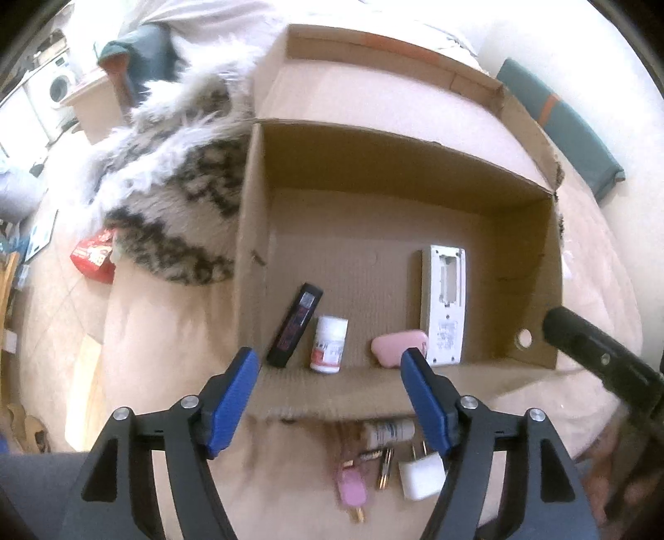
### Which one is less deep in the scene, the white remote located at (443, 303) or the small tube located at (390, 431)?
the small tube

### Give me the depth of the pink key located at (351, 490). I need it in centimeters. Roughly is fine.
17 centimeters

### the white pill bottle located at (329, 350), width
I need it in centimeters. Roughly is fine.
3 centimeters

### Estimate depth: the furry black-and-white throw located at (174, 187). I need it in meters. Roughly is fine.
0.18 meters

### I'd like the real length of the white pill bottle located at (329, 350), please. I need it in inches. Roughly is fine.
2 inches

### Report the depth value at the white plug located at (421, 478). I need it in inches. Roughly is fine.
7 inches

